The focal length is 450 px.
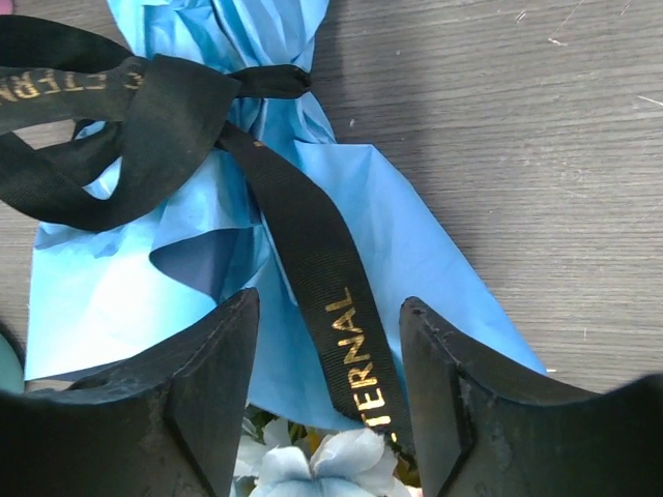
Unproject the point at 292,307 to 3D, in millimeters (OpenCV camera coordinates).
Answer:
(-13, 20, 156)

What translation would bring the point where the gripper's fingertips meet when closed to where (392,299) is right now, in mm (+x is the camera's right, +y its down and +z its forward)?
(22, 0, 6)

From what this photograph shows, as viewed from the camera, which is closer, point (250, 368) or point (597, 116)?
point (250, 368)

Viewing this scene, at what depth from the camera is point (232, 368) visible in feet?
0.356

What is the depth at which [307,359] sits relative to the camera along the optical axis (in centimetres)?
15.6

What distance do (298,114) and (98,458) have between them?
0.142m

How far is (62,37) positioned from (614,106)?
221mm

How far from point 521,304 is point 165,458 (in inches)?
8.08

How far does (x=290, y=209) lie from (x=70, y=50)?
0.101m

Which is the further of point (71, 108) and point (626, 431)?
point (71, 108)

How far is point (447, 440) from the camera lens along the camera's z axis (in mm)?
82

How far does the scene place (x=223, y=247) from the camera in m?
0.152

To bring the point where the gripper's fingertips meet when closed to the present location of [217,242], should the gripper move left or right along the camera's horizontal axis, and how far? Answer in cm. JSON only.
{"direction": "left", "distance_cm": 3.7}

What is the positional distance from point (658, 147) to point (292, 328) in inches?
6.88

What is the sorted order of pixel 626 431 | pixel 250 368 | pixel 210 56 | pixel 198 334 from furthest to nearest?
pixel 210 56 → pixel 250 368 → pixel 198 334 → pixel 626 431

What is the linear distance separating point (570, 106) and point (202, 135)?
0.519 feet

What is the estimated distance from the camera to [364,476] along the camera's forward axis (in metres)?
0.156

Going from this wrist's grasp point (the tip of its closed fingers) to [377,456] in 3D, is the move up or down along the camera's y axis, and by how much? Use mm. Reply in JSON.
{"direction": "down", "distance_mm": 55}

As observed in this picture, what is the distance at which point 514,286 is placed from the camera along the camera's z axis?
8.99 inches

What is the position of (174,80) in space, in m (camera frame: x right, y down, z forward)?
(-0.046, -0.050, 0.133)

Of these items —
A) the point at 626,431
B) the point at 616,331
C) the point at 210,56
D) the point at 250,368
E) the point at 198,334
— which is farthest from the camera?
the point at 616,331

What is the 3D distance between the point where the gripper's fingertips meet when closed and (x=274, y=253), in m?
0.025

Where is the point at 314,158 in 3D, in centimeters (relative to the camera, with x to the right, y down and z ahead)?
(-0.6, -3.4, 17.0)

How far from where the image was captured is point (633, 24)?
179mm

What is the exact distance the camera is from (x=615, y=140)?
0.195m

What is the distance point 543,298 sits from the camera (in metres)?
0.227

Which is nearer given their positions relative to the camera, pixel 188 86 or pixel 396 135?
pixel 188 86
